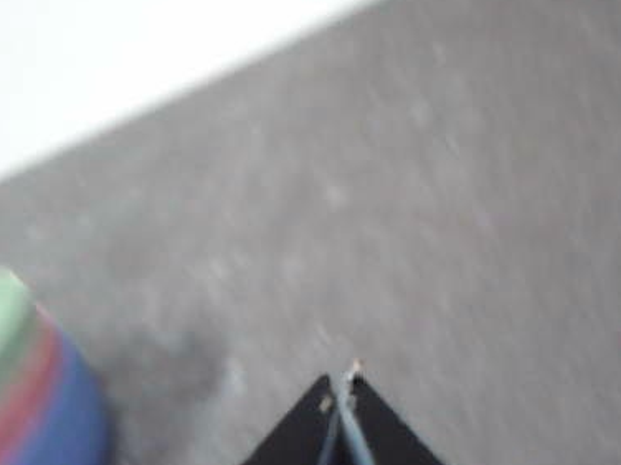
Looking at the spot at pixel x=304, y=441 and the spot at pixel x=557, y=459, what sits nearer the lens is the spot at pixel x=304, y=441.
From where the picture was taken, the spot at pixel x=144, y=76 is about 85.3 cm away.
From the viewpoint of this photo, the spot at pixel x=167, y=93 is 86.3 cm away.
